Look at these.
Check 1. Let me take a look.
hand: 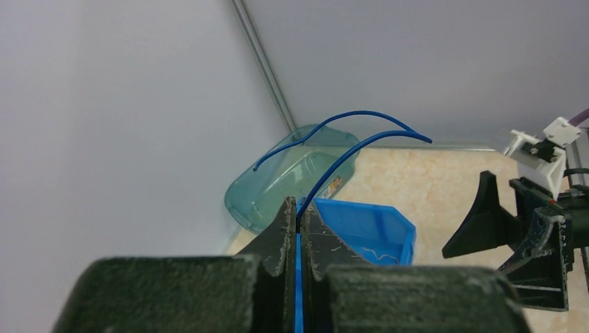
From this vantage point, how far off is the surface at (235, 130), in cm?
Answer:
I'd say 82.3 centimetres.
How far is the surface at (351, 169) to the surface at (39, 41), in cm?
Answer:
Roughly 67.0 centimetres.
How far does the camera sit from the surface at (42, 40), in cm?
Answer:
I'd estimate 45.4 centimetres.
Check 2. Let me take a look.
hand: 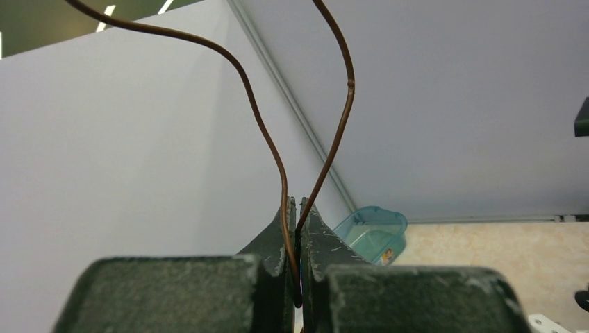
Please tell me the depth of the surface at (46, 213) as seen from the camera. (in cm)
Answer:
Looks like 58.7 centimetres.
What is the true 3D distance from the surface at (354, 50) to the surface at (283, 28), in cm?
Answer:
Somewhere around 24.1 centimetres.
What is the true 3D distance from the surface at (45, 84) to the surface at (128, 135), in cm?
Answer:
Close to 17.8 centimetres.
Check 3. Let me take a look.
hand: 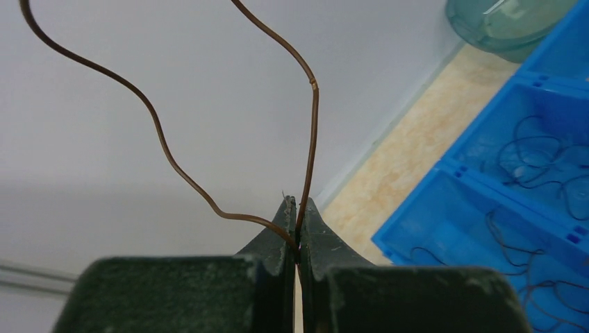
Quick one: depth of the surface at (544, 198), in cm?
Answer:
It's about 41.1 centimetres away.
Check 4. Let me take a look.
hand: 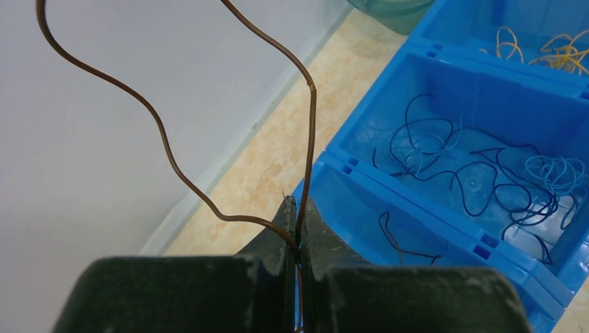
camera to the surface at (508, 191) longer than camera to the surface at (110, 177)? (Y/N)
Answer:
N
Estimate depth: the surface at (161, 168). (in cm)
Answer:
About 48.1 centimetres from the camera.
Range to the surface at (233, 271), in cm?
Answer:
Maybe 3.3 centimetres.
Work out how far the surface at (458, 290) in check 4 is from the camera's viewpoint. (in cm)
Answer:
That's 3.1 centimetres.
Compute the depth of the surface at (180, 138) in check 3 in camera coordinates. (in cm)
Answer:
The depth is 50.3 centimetres.
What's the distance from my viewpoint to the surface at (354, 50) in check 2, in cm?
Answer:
84.9 centimetres, roughly.
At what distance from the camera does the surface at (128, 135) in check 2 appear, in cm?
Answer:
69.9 centimetres or so.
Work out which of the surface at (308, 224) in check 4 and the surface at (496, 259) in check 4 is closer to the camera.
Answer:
The closer one is the surface at (308, 224) in check 4.
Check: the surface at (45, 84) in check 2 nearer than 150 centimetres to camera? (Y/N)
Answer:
Y
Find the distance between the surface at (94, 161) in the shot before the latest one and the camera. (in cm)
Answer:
46.0 centimetres.
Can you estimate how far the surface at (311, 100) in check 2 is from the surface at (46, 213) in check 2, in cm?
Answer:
Somewhere around 77.0 centimetres.
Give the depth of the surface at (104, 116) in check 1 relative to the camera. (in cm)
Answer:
Depth: 53.4 centimetres.
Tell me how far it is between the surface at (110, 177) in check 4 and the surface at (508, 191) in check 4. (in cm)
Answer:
Around 51.5 centimetres.
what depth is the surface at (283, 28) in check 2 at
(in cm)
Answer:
That's 92.7 centimetres.
